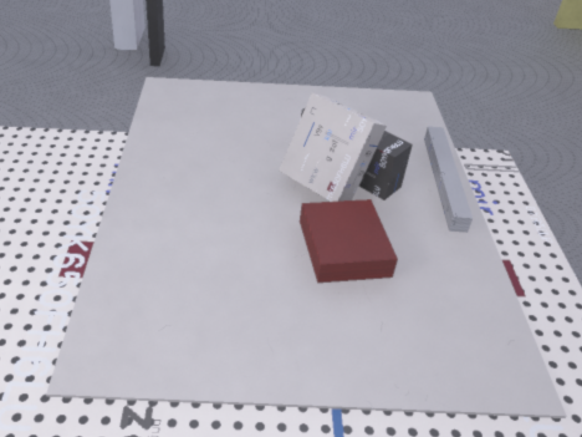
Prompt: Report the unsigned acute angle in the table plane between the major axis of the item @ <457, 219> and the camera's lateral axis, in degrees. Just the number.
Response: 89

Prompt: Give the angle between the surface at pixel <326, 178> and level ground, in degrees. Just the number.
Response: 61

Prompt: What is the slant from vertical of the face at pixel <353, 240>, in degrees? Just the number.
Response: 90

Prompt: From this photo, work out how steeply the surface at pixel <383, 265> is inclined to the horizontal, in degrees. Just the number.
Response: 88

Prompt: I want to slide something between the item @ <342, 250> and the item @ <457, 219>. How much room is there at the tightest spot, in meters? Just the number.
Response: 0.070

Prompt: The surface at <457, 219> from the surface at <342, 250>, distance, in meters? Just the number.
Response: 0.123

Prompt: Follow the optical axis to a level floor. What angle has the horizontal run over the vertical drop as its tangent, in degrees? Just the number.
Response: 49

